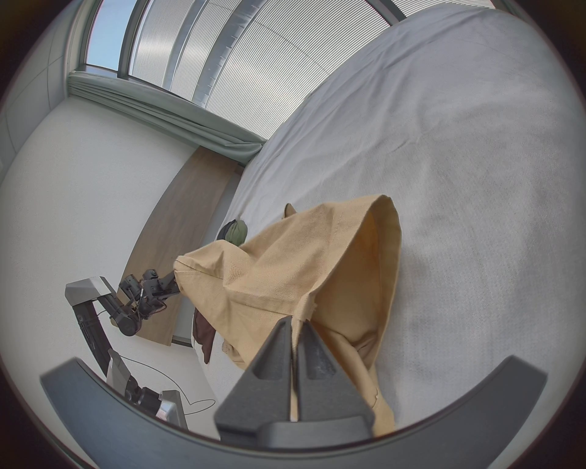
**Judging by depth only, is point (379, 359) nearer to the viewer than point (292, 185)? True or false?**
true

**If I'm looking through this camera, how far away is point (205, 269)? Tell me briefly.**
Roughly 8.4 in.

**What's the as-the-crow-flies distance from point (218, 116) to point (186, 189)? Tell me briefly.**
23.8 in or so.

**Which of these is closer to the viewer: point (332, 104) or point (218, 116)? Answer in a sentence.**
Point (332, 104) is closer to the camera.

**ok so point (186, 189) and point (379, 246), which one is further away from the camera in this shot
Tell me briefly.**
Point (186, 189), by depth.

